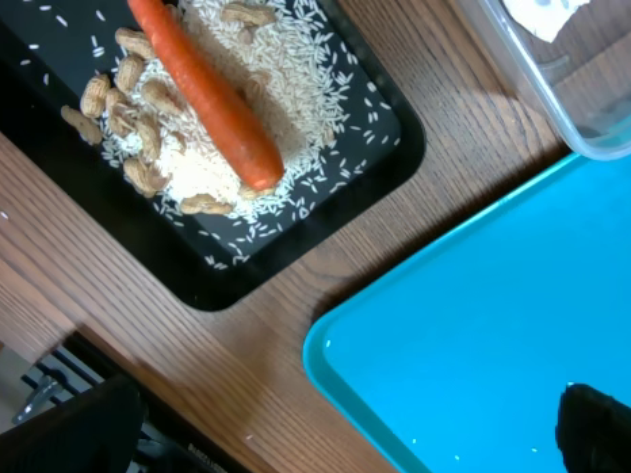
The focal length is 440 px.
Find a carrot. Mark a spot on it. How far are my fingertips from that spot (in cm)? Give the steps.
Where the fingertips would meet: pixel (346, 400), depth ~ 9.5 cm
Carrot: pixel (245, 144), depth ~ 24.4 cm
Forward = object depth - fingertip depth = 24.4 - 9.5 = 14.9 cm
Right of the fingertips ~ -5.7 cm
Down from the fingertips ~ -9.0 cm
Total distance = sqrt(forward**2 + right**2 + down**2) = sqrt(14.9**2 + (-5.7)**2 + (-9.0)**2) = 18.3 cm
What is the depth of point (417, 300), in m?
0.324
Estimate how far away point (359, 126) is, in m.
0.274
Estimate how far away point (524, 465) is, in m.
0.392
